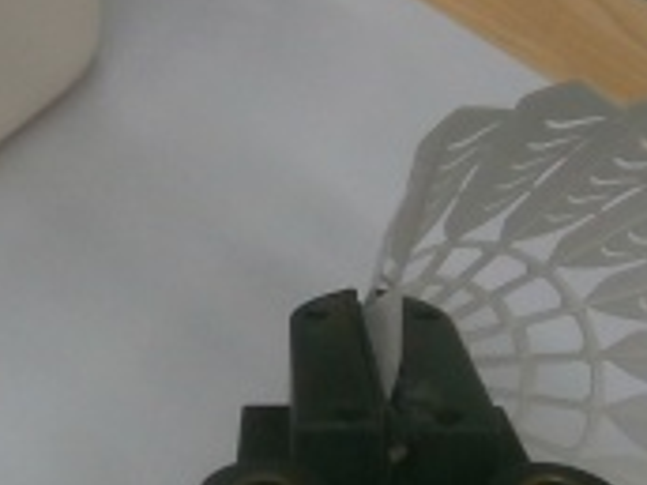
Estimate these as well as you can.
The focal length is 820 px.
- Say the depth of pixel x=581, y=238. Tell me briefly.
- Maybe 16.0cm.
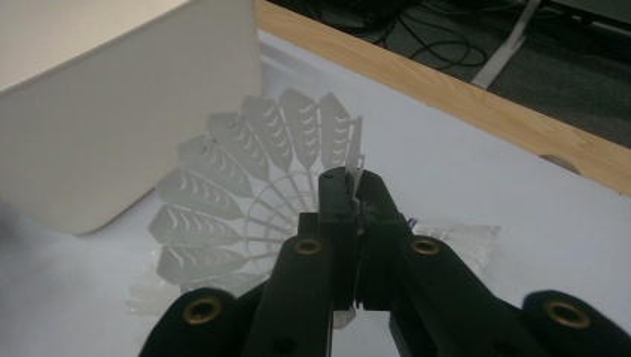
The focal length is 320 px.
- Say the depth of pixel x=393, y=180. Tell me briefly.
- Maybe 31.5cm.
